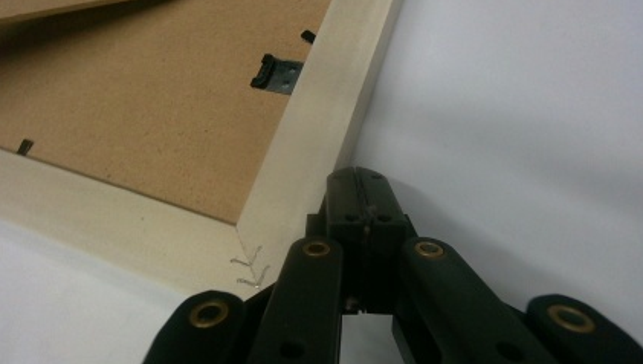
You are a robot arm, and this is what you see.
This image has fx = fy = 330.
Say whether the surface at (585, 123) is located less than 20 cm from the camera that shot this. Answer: Yep.
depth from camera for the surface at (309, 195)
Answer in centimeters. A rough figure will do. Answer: 11 cm.
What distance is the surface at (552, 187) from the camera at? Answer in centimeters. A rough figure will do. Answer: 12 cm.
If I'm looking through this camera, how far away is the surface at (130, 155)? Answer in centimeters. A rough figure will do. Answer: 15 cm.
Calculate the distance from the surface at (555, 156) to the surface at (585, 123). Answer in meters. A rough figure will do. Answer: 0.02 m.
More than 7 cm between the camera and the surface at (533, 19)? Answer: Yep.
